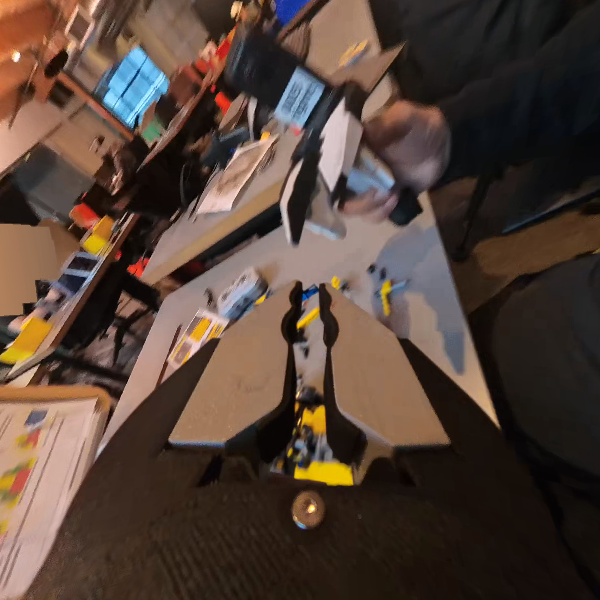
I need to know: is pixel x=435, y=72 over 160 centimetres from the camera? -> no
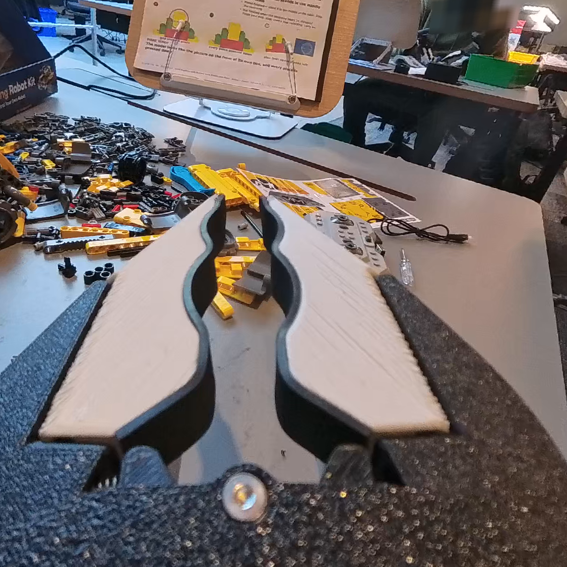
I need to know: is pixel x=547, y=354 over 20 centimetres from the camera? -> yes
